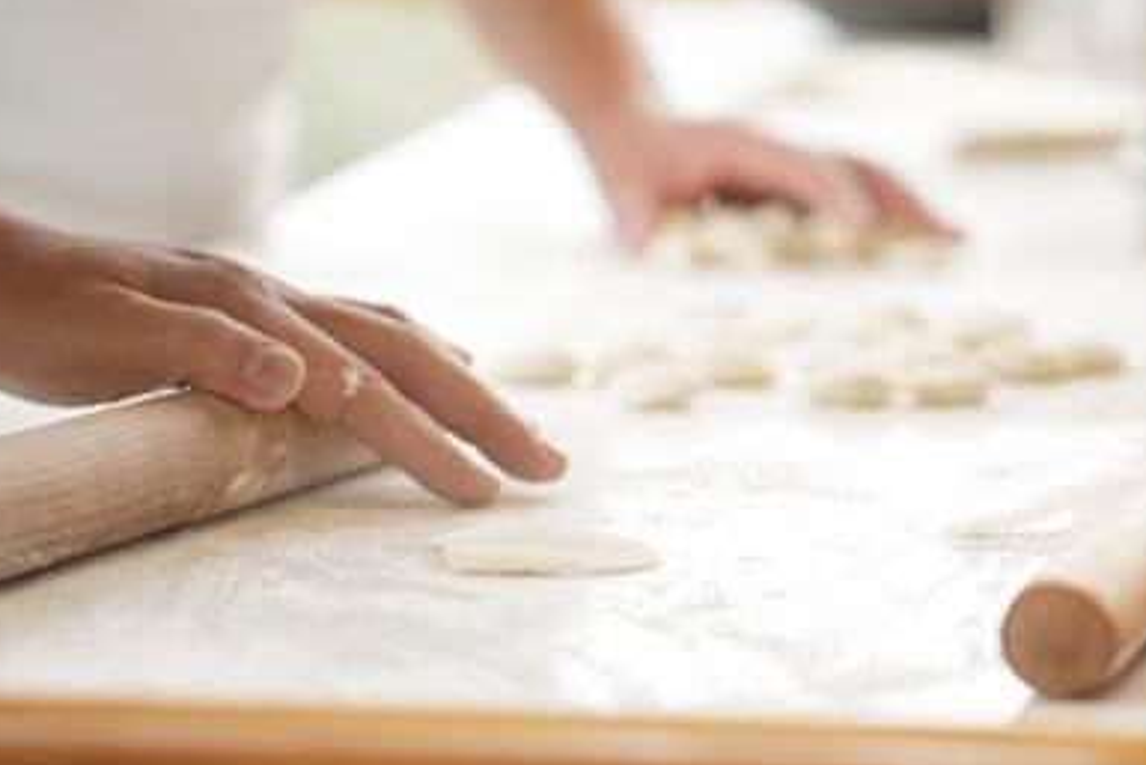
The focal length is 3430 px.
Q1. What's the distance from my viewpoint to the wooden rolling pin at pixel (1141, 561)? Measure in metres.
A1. 1.013 metres

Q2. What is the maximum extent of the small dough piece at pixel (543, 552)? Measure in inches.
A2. 2.9 inches

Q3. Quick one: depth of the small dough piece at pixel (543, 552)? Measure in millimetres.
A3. 1111 millimetres

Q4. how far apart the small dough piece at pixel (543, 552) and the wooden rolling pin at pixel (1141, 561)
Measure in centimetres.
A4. 20.4 centimetres

